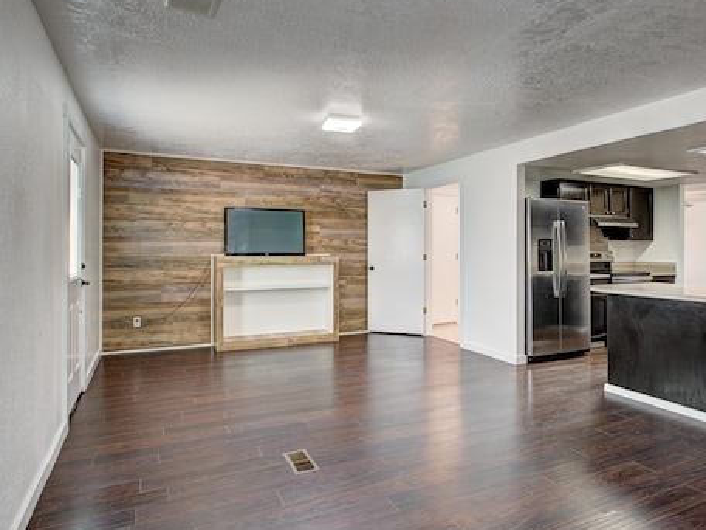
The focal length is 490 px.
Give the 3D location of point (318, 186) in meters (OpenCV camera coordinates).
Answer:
(-0.46, -1.08, 6.67)

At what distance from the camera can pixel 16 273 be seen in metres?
2.11

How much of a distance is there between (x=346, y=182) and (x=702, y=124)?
14.4 ft

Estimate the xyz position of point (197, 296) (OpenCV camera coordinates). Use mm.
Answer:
(-1880, 377, 6113)

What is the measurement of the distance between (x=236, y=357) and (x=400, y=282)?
2437mm

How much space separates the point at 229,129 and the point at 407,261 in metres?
3.14

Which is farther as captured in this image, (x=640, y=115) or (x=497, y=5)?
(x=640, y=115)

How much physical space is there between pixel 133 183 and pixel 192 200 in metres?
0.66

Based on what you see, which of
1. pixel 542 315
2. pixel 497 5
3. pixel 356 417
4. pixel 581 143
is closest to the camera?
pixel 497 5

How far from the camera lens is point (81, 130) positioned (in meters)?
3.97

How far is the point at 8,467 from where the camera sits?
202 cm

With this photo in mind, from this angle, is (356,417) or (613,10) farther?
(356,417)

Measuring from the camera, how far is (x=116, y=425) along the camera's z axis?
350cm

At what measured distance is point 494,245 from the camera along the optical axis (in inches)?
212

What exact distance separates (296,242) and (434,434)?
3.72 m

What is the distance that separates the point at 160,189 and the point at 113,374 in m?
2.19

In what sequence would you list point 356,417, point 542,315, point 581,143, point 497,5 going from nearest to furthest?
point 497,5 < point 356,417 < point 581,143 < point 542,315

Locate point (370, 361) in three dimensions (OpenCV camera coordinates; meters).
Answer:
(0.20, 1.03, 5.26)

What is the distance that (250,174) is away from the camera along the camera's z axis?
20.7 feet

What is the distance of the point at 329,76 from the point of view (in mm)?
3157

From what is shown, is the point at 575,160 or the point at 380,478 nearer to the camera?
the point at 380,478

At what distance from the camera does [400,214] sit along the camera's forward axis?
22.3ft

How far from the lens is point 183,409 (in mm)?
3802
